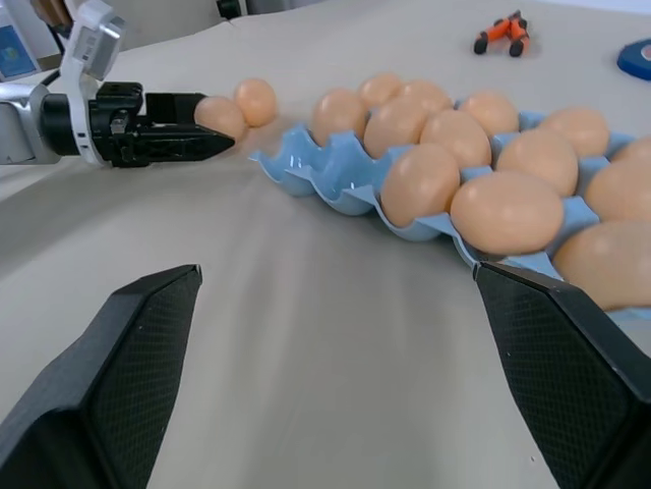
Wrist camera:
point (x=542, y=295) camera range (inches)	2.9
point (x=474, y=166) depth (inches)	9.6
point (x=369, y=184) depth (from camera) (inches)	10.1
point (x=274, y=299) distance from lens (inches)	8.8
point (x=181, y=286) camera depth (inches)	3.6
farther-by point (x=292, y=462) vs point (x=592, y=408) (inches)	3.7
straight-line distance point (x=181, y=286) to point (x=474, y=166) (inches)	8.1
